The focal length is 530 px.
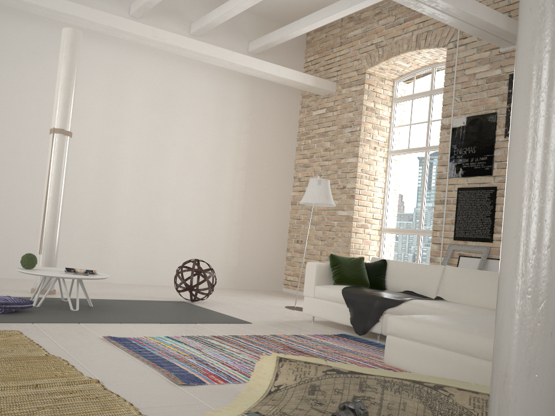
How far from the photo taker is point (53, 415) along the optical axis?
2.17 meters

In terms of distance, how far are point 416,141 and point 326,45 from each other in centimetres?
240

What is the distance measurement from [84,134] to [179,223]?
2058mm

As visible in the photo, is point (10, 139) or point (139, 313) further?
point (10, 139)

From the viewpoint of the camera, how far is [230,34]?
9.11m

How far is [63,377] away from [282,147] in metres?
7.44

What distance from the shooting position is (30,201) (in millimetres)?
7068

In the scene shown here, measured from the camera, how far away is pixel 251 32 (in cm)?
938

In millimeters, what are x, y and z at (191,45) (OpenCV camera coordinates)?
(-1231, -2344, 7623)

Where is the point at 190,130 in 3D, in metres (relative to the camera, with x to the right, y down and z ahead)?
(-1.42, -1.27, 8.64)

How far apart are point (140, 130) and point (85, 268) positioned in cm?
228

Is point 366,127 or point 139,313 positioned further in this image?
point 366,127

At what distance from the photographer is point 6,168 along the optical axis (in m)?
6.87

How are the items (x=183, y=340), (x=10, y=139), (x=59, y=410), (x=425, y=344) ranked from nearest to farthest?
1. (x=59, y=410)
2. (x=425, y=344)
3. (x=183, y=340)
4. (x=10, y=139)

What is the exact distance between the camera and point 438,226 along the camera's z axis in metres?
7.47

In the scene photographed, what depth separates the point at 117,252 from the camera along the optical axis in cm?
787

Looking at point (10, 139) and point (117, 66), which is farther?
point (117, 66)

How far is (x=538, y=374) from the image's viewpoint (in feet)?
4.88

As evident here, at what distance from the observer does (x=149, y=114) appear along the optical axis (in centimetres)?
818

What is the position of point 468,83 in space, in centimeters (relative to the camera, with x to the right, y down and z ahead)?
(243, -162, 739)

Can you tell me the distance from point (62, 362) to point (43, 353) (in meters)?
0.23

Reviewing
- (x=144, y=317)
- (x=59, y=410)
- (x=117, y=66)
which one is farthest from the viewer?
(x=117, y=66)

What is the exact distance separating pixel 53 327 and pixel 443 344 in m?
2.83
